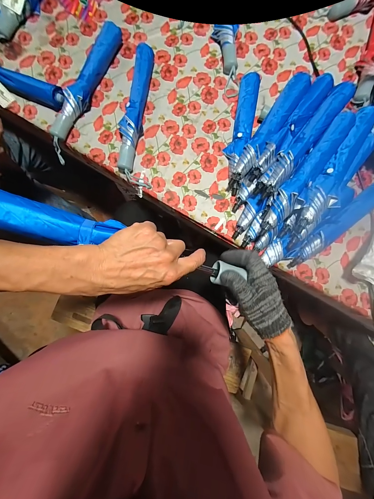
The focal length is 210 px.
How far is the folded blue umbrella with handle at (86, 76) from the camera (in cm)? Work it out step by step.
Endpoints: (114, 23), (56, 138)
True size: about 35.4 cm
Apparent size = sqrt((114 - 56)^2 + (138 - 23)^2) = 129 px
Distance from the camera = focal length * true size / apparent size = 210 * 35.4 / 129 = 57.6 cm
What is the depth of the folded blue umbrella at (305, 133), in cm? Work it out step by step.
Endpoints: (351, 82), (263, 193)
True size: about 33.3 cm
Apparent size = sqrt((351 - 263)^2 + (193 - 82)^2) = 142 px
Distance from the camera = focal length * true size / apparent size = 210 * 33.3 / 142 = 49.2 cm
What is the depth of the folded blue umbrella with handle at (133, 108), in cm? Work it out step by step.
Endpoints: (144, 42), (122, 173)
True size: about 35.6 cm
Apparent size = sqrt((144 - 122)^2 + (173 - 42)^2) = 133 px
Distance from the camera = focal length * true size / apparent size = 210 * 35.6 / 133 = 56.2 cm
